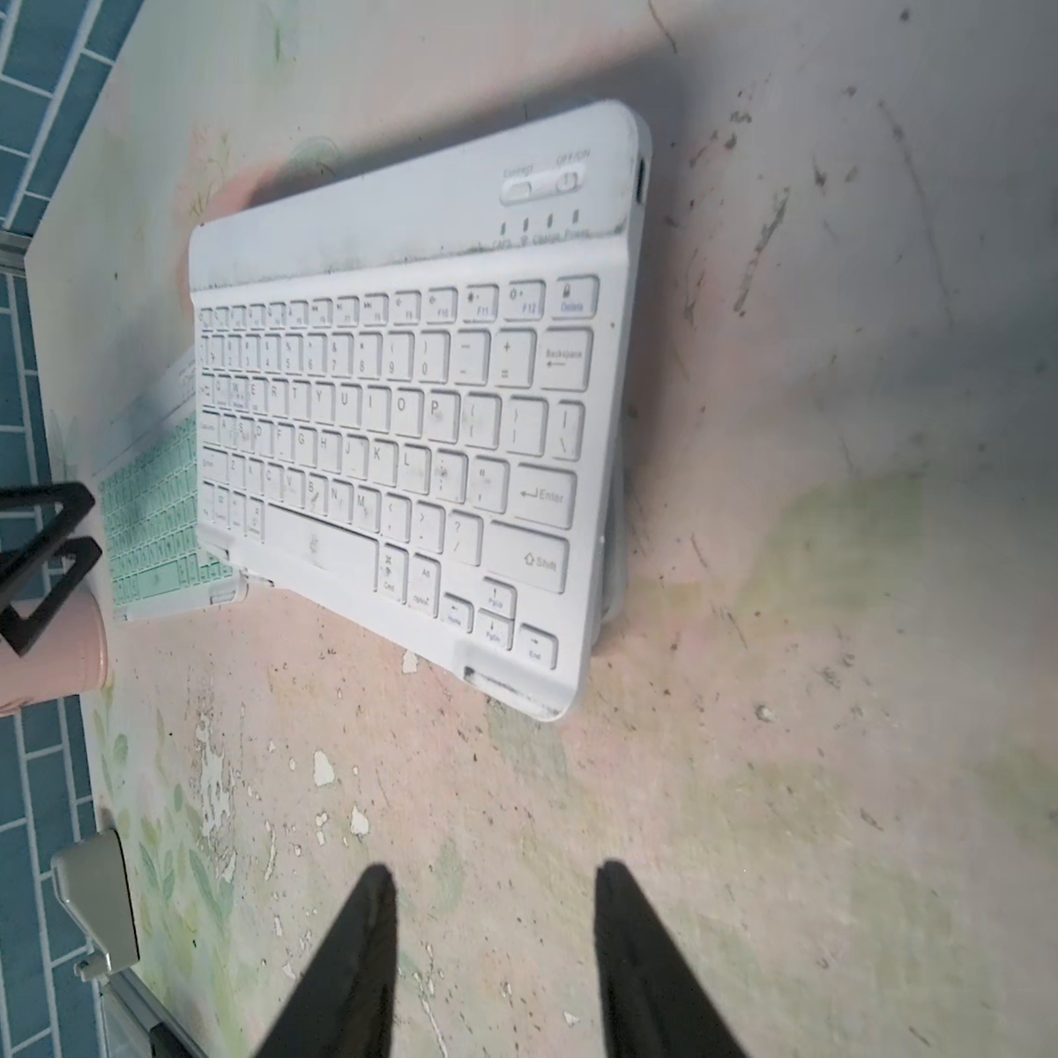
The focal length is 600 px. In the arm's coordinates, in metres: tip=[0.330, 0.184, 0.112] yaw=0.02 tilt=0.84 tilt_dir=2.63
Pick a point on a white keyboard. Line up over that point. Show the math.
White keyboard: at (409, 394)
Spot straight below the gripper: (728, 722)
Gap right in the image ≈ -0.095 m
Gap up in the image ≈ 0.090 m
Image right, in the arm's axes = (cos(yaw), sin(yaw)) = (cos(0.02), sin(0.02)) = (1.000, 0.020)
Image up, in the arm's axes = (-sin(yaw), cos(yaw)) = (-0.020, 1.000)
Move = gap right × image right + gap up × image up = -0.095 × (1.000, 0.020) + 0.090 × (-0.020, 1.000) = (-0.097, 0.088) m
Target = tip + move = (0.330, 0.184) + (-0.097, 0.088) = (0.233, 0.272) m
Distance to move = √((-0.097)² + 0.088²) = 0.131 m
Lined up already (within 0.02 m)? 0.131 ≥ 0.02, so no
